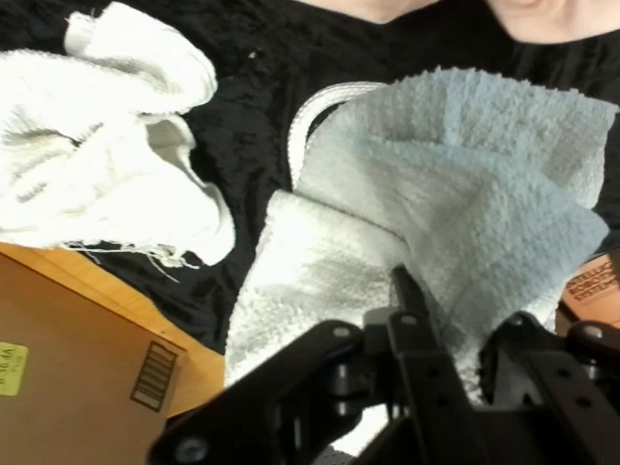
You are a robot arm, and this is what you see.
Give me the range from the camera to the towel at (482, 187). 5.6 in.
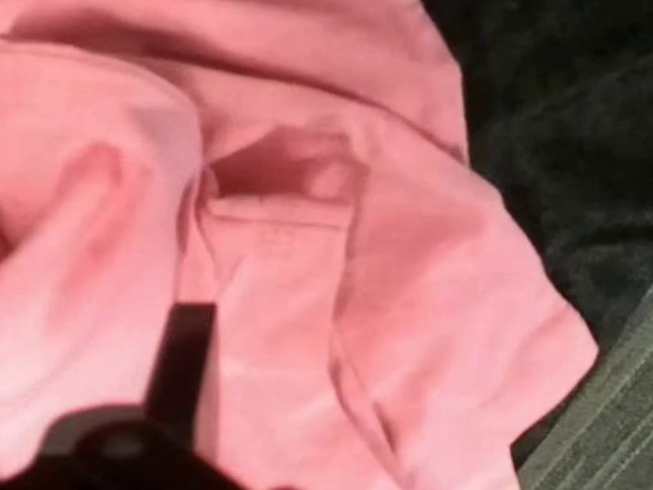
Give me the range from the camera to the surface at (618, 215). 10.6 in.
